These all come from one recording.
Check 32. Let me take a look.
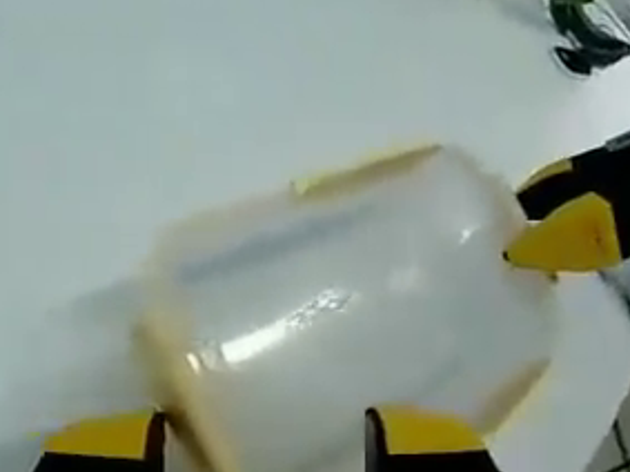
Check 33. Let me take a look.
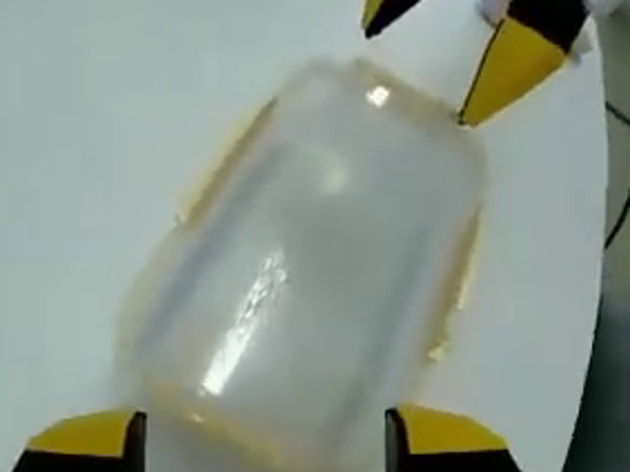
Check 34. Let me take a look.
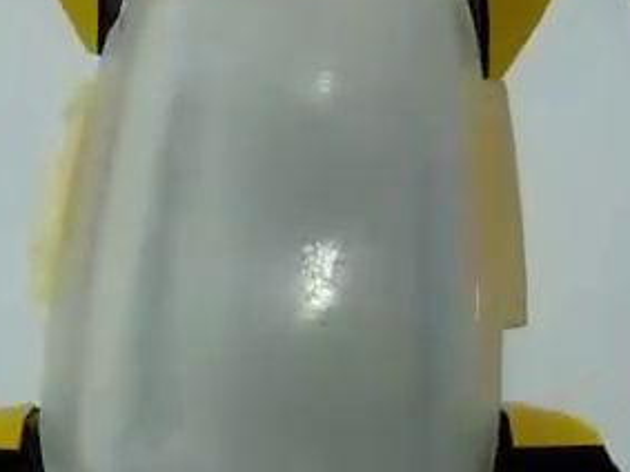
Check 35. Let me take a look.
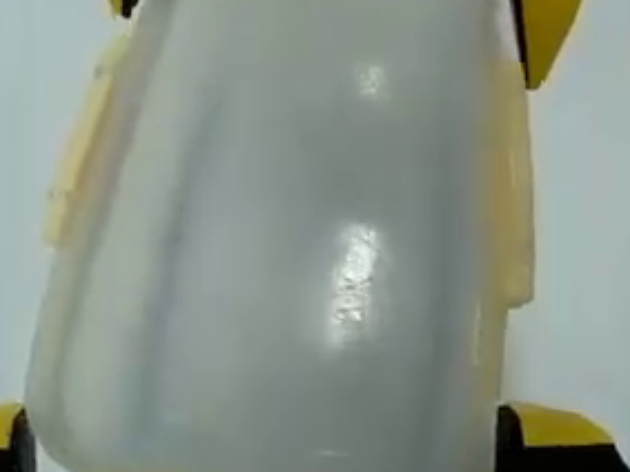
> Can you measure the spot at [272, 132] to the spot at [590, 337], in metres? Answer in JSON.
{"answer_m": 0.138}
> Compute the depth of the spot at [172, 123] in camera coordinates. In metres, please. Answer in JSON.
{"answer_m": 0.137}
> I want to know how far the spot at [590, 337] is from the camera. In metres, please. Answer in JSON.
{"answer_m": 0.155}
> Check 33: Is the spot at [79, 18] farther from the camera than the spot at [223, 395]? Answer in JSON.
{"answer": true}
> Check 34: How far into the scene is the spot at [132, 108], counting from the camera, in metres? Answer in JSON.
{"answer_m": 0.140}
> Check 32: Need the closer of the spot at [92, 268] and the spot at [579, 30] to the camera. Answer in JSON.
{"answer": "spot at [92, 268]"}
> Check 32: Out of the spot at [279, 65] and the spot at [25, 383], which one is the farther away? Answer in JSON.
{"answer": "spot at [279, 65]"}
